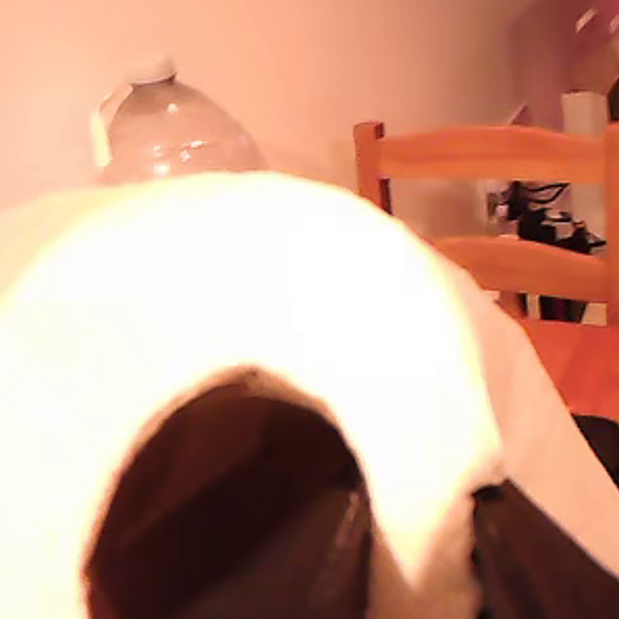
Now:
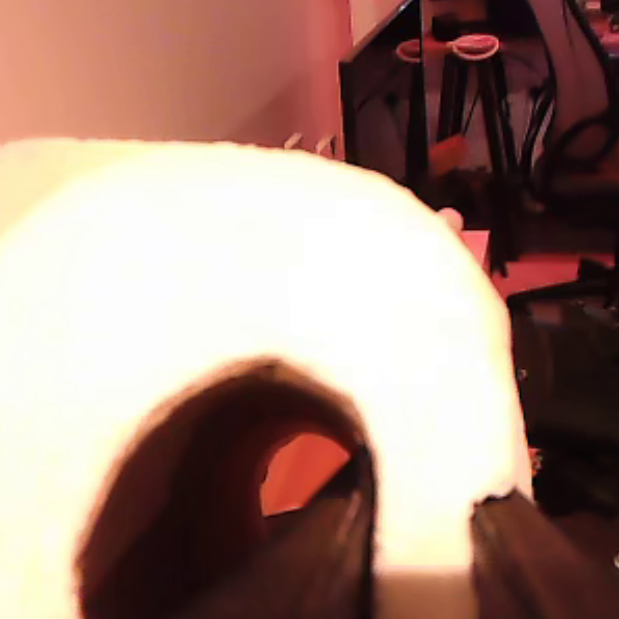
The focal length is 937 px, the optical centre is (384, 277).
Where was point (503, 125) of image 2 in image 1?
out of view
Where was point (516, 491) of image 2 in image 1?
moved
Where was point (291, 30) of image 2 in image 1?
out of view
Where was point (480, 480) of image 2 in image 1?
moved
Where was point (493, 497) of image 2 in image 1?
moved
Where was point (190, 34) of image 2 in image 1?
out of view
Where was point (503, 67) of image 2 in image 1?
out of view
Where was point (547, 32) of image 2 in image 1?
out of view
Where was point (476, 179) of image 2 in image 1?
out of view
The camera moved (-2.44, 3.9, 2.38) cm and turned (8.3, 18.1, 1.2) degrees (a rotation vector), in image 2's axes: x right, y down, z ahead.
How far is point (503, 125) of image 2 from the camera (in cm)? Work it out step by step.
Same point in image 1: out of view, so can't triangulate
Depth ≈ 266.0 cm
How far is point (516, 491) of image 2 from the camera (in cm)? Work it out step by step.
Same point in image 1: it moved, so can't triangulate
Depth ≈ 11.5 cm
